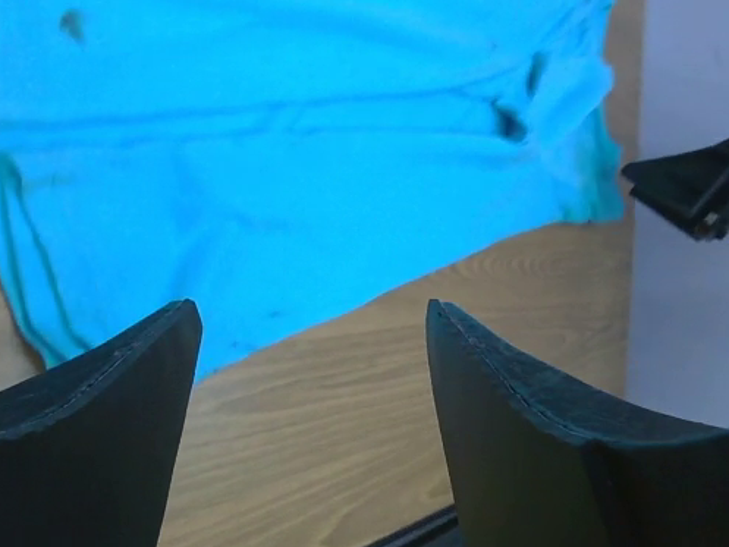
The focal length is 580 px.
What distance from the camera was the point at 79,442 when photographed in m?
0.076

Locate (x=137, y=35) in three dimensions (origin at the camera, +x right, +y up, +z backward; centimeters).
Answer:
(-9.7, 10.1, -23.5)

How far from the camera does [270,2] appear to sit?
0.285 m

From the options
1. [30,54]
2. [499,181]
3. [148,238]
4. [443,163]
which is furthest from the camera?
[499,181]

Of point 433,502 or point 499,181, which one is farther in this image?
point 499,181

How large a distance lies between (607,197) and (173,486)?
0.561 meters

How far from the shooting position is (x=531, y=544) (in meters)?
0.073

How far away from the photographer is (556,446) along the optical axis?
62 mm

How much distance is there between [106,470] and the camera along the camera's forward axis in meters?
0.085

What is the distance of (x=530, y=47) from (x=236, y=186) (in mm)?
329

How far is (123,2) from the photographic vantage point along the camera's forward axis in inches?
9.06

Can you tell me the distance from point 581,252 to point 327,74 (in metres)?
0.403

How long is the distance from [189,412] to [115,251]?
86 mm

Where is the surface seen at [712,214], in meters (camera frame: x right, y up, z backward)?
(0.312, 0.053, -0.527)

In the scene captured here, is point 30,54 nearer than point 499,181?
Yes

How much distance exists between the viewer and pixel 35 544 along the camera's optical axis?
6.7cm

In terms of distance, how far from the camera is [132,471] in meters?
0.096

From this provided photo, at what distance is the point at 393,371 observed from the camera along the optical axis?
38.7 centimetres

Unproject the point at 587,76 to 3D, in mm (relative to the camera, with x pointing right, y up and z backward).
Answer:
(220, 195, -570)

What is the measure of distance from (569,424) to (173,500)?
242 mm

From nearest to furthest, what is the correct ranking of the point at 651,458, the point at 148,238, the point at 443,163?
the point at 651,458 → the point at 148,238 → the point at 443,163

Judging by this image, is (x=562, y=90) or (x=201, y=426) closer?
(x=201, y=426)

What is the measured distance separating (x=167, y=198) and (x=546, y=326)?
0.415 meters
